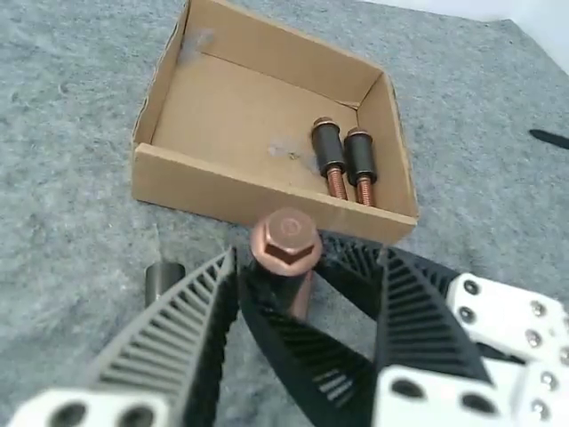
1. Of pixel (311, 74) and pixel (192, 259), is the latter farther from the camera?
No
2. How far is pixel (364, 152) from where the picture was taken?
0.289 meters
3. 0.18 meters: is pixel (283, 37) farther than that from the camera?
Yes
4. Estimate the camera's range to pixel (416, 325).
0.092 meters
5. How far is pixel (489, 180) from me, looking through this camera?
0.380 meters
